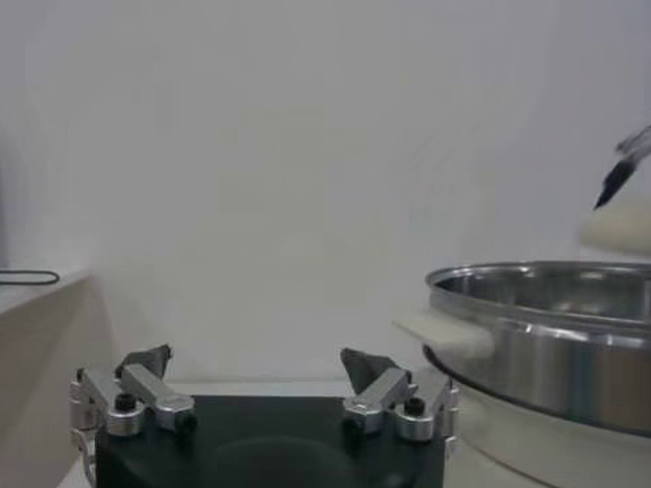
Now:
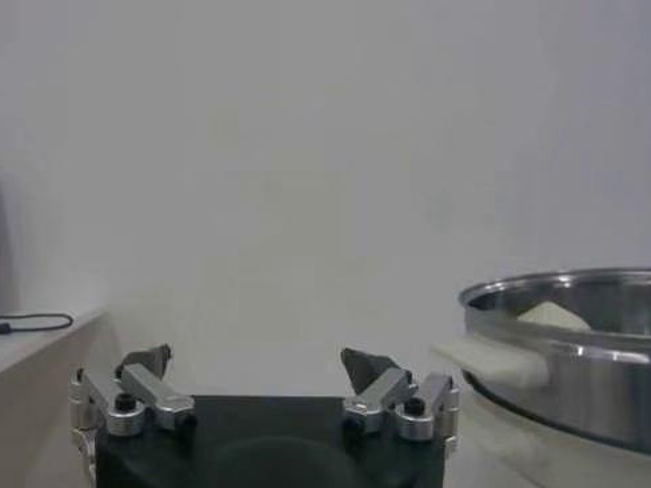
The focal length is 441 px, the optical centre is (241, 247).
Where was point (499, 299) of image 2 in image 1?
[465, 283]
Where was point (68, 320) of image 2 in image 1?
[55, 277]
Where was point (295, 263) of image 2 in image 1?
[280, 238]
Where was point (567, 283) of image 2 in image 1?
[529, 273]
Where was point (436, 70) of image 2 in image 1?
[433, 57]
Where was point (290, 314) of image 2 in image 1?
[272, 287]
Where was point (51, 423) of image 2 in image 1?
[34, 378]
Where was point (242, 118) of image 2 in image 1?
[238, 92]
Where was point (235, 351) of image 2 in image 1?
[217, 320]
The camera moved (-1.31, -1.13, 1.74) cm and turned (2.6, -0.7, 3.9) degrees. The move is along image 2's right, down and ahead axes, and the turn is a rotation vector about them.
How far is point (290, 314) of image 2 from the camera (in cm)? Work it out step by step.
In image 1: (272, 287)
Lens distortion: small
With the camera's turn undone = (272, 287) rotated by (-2.6, 0.7, -3.9) degrees = (281, 305)
Shift in x = 281 − 290 = -9 px, too small to triangulate
Depth by eye ≈ 69.8 cm
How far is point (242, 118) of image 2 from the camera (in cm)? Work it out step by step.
In image 1: (238, 92)
Lens distortion: small
With the camera's turn undone = (238, 92) rotated by (-2.6, 0.7, -3.9) degrees = (234, 115)
Shift in x = 234 − 242 = -8 px, too small to triangulate
Depth by eye ≈ 68.8 cm
